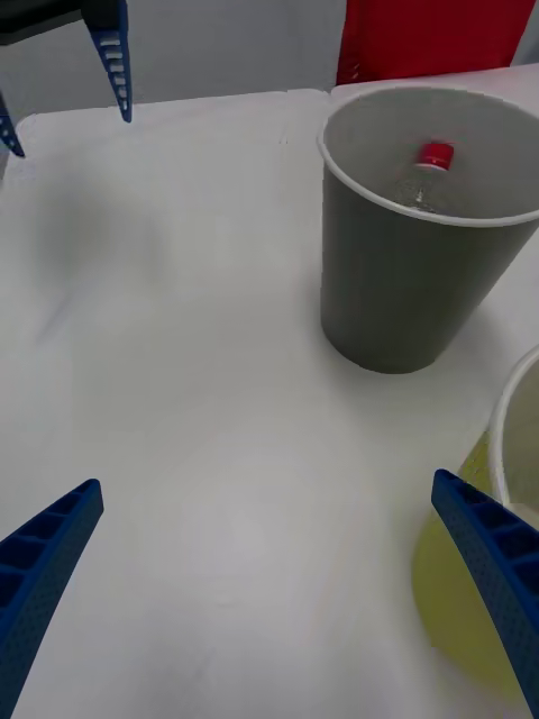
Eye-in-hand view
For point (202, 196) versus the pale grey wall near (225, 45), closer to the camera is point (202, 196).
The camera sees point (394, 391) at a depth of 487 mm.
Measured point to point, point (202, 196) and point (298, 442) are 422 mm apart.
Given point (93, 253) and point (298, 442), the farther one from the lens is point (93, 253).
